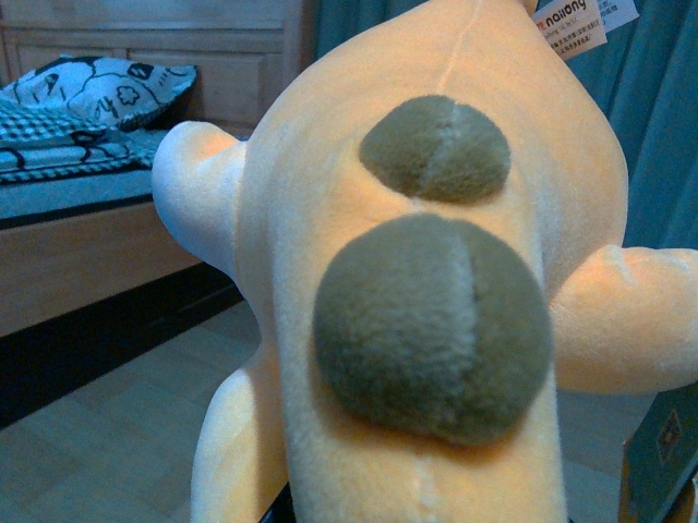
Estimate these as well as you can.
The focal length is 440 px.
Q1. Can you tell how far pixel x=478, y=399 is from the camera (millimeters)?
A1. Approximately 57 millimeters.

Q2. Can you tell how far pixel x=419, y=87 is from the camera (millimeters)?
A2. Approximately 92 millimeters.

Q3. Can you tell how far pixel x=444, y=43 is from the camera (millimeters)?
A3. Approximately 110 millimeters.

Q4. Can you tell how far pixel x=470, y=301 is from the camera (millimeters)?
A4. Approximately 60 millimeters.

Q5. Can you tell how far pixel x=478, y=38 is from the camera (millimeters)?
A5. Approximately 113 millimeters.

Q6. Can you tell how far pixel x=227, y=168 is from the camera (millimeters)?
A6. Approximately 118 millimeters.

